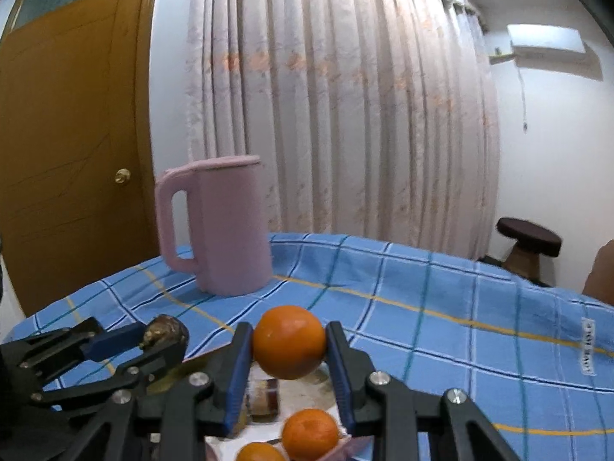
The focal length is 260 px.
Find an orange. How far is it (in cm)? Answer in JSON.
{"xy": [288, 338], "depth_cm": 10.2}
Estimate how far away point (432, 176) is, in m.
1.389
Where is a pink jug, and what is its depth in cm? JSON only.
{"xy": [229, 232], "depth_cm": 38.2}
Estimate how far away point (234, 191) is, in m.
0.360
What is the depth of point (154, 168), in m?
0.903
